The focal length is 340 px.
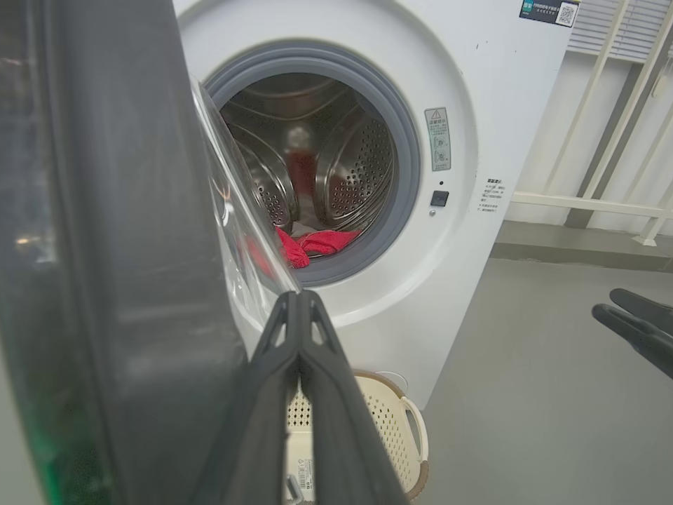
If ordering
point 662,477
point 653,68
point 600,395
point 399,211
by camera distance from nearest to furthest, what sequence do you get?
point 399,211 → point 662,477 → point 600,395 → point 653,68

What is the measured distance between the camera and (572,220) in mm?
1785

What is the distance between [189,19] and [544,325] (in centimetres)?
121.8

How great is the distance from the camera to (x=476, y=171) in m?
0.487

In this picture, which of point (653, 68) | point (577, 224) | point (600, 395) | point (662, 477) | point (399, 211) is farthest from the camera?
point (577, 224)

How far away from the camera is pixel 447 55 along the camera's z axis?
1.380 feet

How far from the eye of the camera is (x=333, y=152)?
2.700 feet

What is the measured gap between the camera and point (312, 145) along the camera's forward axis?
2.689 feet

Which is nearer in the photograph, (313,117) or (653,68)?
(313,117)

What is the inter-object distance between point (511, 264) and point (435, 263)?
1109 millimetres

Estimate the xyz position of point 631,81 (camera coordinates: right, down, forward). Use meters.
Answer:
(1.231, -0.718, 1.530)

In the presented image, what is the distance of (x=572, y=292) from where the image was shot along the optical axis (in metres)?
1.354

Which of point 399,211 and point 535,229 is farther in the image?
point 535,229

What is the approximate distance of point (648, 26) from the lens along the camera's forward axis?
1.339 m

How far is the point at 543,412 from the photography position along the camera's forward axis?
2.649ft

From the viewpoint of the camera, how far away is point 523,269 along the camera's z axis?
1.464m

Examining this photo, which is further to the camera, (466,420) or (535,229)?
(535,229)

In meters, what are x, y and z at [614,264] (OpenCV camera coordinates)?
(1.218, 0.056, 1.593)

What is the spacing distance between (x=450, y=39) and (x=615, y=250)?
1627mm

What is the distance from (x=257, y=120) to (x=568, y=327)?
44.20 inches

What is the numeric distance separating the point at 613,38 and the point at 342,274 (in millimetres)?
1473

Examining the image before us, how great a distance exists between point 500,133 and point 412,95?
12.5 centimetres

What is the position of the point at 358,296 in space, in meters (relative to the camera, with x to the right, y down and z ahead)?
(0.037, 0.077, 0.588)
